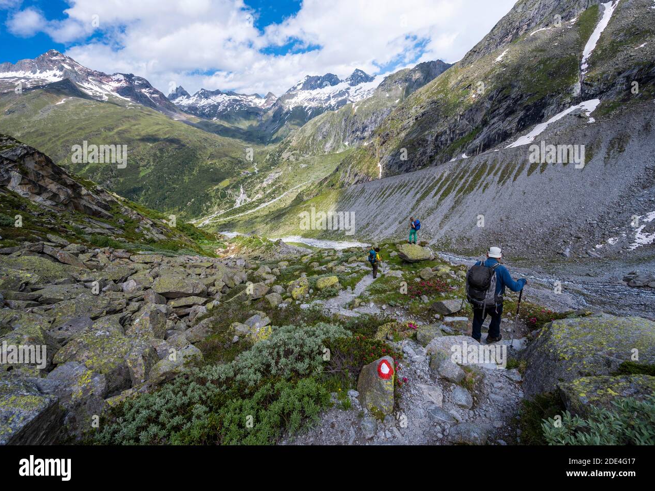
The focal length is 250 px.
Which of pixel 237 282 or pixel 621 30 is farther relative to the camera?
pixel 621 30

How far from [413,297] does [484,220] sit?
4102 cm

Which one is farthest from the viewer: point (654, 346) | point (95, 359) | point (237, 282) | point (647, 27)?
point (647, 27)

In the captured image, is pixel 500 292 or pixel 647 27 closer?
pixel 500 292

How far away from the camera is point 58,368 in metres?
6.85

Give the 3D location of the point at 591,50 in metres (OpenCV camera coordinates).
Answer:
(77.97, -57.62, 73.09)

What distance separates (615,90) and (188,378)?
93710mm

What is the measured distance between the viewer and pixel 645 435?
3424 mm

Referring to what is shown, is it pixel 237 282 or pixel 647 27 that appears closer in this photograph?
pixel 237 282

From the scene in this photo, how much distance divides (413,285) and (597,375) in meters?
9.97

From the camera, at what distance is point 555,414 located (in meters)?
4.62

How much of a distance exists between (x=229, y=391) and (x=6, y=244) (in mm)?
19232

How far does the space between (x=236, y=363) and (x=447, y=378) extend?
612cm

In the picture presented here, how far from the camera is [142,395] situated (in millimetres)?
6514

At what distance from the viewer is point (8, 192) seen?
26.2m

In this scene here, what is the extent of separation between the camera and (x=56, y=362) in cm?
737

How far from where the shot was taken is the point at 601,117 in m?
51.9

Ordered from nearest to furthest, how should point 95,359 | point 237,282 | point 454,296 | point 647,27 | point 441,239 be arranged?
point 95,359, point 454,296, point 237,282, point 441,239, point 647,27

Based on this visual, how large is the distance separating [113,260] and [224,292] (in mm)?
9050

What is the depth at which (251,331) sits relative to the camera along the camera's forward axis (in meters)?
10.2

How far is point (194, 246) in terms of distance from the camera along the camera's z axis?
136 ft

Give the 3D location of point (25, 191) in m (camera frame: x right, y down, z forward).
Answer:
(-35.32, -6.29, 28.96)

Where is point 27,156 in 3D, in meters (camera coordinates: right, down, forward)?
(-37.69, -11.22, 31.12)
